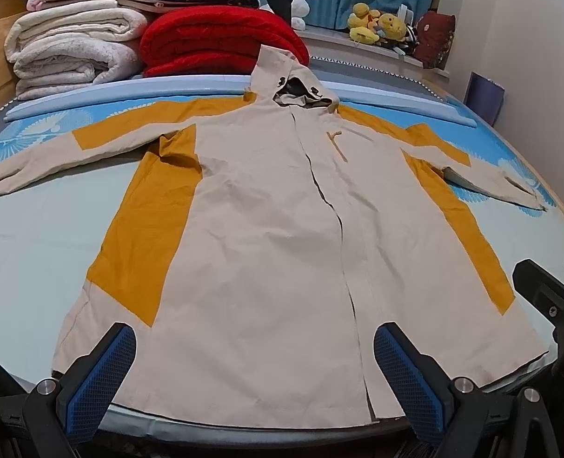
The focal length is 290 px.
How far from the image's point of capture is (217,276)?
315 mm

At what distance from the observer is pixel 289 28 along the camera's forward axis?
0.817 metres

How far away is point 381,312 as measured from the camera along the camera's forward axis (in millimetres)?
310

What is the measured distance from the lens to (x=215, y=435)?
0.201m

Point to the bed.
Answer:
(1,261)

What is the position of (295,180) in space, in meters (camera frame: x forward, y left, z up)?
(0.447, -0.022, 0.075)

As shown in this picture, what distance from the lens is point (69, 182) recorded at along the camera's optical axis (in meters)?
0.400

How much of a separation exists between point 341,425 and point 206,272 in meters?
0.219

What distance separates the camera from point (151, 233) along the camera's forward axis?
336 millimetres

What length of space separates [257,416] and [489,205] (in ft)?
2.134

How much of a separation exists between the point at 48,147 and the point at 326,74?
1.045 metres

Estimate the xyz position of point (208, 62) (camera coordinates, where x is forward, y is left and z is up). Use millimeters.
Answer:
(803, 225, 547)

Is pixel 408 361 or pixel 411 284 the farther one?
pixel 411 284

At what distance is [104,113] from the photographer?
616 millimetres

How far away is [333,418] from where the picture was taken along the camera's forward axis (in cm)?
22.0

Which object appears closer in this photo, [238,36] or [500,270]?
[500,270]

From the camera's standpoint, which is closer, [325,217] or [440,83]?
[325,217]

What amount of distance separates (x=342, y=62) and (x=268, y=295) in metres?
1.411
